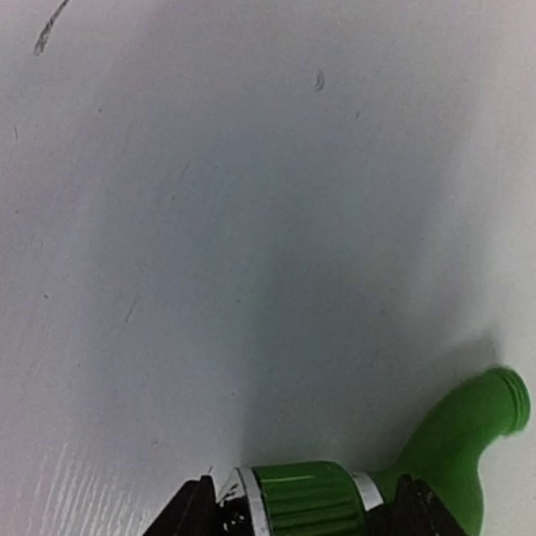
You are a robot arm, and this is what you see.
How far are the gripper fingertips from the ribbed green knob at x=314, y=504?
0.4 in.
